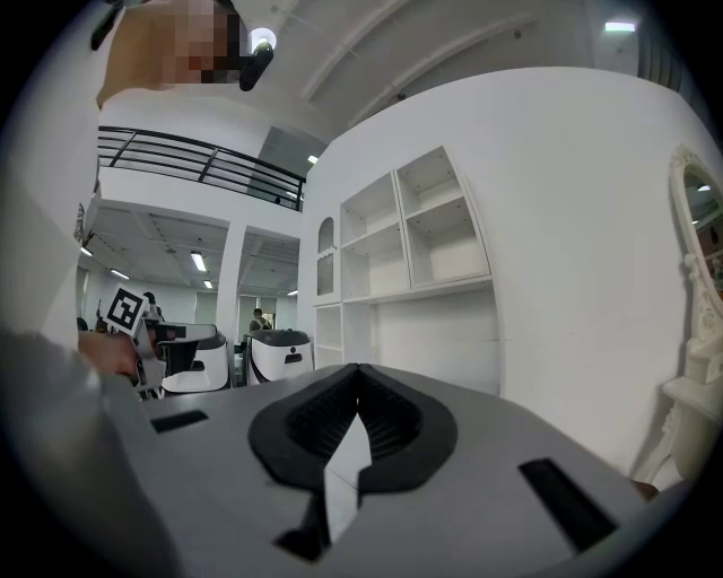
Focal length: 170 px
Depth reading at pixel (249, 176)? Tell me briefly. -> It's about 81.3in away.
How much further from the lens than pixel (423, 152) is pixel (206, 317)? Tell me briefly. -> About 154.5in further away.
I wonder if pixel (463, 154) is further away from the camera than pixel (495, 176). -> yes
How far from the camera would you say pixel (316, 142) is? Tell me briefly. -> That's 118.6in.
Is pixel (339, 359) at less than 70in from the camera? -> yes
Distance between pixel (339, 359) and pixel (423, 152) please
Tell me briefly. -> Roughly 51.4in in a straight line.
